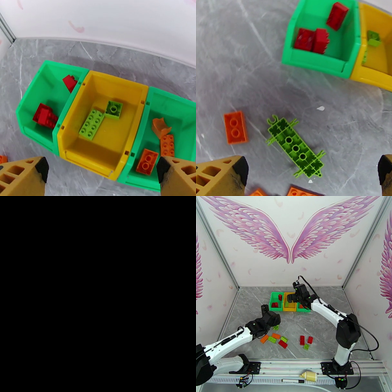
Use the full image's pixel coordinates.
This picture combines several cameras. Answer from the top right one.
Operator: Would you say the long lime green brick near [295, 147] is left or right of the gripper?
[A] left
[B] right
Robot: A
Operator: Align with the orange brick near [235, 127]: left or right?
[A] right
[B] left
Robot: B
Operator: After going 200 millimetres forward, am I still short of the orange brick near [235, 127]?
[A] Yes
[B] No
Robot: B
